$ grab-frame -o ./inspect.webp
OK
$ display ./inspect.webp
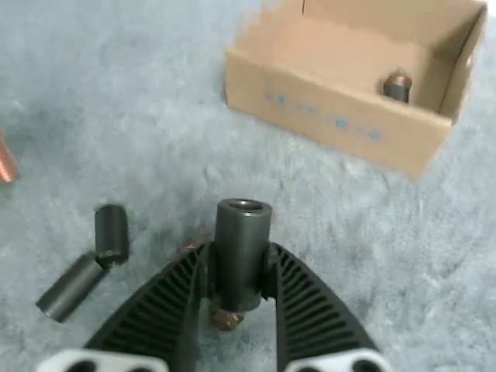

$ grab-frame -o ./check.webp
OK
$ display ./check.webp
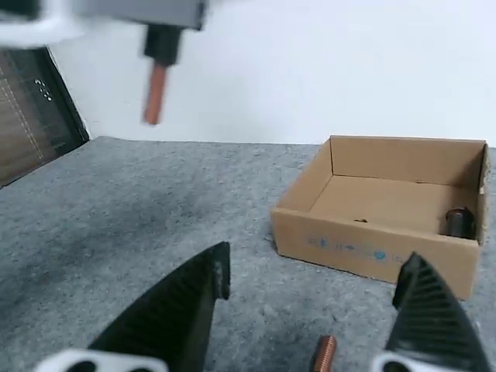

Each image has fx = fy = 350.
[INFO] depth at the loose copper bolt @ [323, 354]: 22.4 cm.
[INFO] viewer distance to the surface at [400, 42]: 39.1 cm.
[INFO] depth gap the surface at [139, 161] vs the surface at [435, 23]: 21.2 cm.
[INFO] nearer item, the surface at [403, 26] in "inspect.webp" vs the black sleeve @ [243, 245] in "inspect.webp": The black sleeve @ [243, 245] in "inspect.webp".
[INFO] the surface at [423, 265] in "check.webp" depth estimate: 11.4 cm.
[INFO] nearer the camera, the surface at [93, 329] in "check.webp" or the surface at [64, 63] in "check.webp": The surface at [93, 329] in "check.webp".
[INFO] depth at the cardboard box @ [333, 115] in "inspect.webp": 22.7 cm.
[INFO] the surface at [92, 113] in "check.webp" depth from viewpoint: 68.6 cm.
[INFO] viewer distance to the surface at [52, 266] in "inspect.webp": 20.6 cm.
